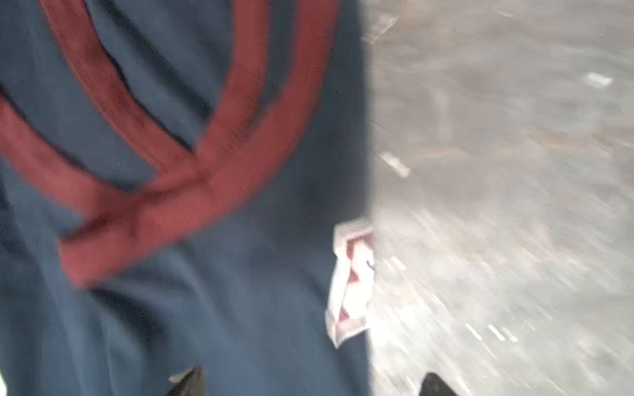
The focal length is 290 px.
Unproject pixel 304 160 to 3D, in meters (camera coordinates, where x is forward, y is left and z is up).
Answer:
(0.143, 0.006, 0.017)

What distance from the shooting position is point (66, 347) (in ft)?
0.458

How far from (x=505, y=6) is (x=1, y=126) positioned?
239 mm

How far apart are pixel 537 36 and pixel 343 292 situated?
15.2 centimetres

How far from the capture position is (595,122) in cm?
15.1

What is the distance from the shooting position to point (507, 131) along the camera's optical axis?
148 mm

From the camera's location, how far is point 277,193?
5.65 inches

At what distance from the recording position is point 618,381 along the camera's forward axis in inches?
6.51

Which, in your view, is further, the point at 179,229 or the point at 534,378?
the point at 534,378

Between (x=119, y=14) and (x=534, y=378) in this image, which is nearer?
(x=119, y=14)

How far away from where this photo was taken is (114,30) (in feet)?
0.434

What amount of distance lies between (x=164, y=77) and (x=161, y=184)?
4.6 cm

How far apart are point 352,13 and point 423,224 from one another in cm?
10.1

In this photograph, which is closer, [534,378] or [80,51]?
[80,51]

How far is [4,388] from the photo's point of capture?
0.138 meters

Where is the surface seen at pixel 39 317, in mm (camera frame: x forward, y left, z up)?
(138, 137, -56)

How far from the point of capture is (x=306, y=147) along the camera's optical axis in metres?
0.143

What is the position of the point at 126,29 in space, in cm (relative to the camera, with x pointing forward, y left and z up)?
(13.2, 8.4, 6.9)

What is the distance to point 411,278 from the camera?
0.500 ft

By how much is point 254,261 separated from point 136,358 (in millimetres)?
74

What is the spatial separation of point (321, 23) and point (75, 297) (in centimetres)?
16.9
